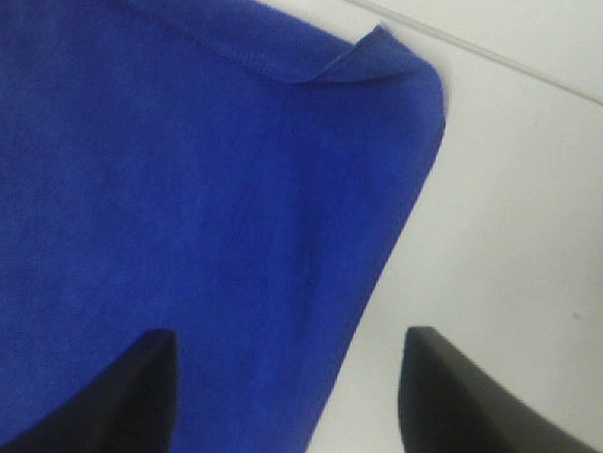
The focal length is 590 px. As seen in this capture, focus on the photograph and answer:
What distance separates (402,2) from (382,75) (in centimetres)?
3.6

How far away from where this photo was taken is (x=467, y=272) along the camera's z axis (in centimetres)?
26.2

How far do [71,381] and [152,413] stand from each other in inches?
7.67

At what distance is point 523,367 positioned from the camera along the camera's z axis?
25.7cm

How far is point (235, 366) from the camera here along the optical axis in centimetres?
26.6

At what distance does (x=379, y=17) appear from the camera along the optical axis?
27.3 cm

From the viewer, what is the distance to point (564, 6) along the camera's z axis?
266 mm

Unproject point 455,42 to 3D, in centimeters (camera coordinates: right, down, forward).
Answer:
(6.9, -8.3, 26.8)

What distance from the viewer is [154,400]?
0.101 metres

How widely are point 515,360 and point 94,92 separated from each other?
23.0 centimetres

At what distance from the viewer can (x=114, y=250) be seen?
27.6cm

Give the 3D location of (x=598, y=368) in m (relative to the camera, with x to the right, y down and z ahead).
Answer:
(0.125, 0.060, 0.254)

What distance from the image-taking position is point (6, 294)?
0.280 m

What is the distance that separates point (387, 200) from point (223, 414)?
0.121m

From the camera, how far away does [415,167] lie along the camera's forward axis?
26.5 cm

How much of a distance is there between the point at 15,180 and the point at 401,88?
18.9 cm

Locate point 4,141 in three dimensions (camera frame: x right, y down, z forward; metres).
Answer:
(-0.146, -0.042, 0.288)

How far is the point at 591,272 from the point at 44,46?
276mm
